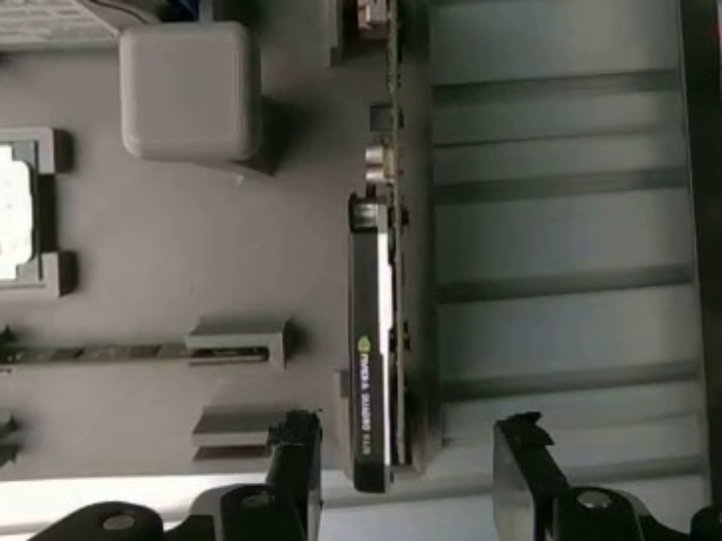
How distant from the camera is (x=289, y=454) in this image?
0.437 ft

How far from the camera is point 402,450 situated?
242 mm

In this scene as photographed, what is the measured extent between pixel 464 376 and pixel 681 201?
11.2 centimetres

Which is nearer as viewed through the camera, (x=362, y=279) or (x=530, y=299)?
(x=362, y=279)

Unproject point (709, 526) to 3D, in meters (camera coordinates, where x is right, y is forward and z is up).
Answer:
(0.045, 0.102, -0.033)

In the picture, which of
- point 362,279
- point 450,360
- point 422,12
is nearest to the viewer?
point 362,279

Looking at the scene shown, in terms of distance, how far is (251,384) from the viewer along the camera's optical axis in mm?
314

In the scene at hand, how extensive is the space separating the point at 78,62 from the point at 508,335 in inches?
7.93

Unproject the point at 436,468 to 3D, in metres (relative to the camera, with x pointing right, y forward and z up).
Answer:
(0.031, 0.324, -0.079)

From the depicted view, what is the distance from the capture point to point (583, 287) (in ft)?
1.037

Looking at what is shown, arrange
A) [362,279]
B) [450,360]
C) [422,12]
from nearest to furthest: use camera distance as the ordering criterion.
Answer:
[362,279] → [422,12] → [450,360]

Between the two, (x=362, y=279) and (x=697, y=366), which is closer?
(x=362, y=279)

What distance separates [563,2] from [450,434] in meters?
0.179

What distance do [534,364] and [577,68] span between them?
0.395 feet

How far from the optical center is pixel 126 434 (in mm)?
316

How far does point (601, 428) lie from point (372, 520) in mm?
100

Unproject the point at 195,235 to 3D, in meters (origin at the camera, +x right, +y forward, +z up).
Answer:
(-0.065, 0.308, 0.014)

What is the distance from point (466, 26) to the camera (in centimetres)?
30.6

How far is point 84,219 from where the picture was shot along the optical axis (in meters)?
0.307

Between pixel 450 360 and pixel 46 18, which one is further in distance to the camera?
pixel 450 360

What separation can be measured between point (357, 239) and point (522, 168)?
0.352ft

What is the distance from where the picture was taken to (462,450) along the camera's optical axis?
1.060 feet

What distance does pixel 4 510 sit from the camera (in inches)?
12.91
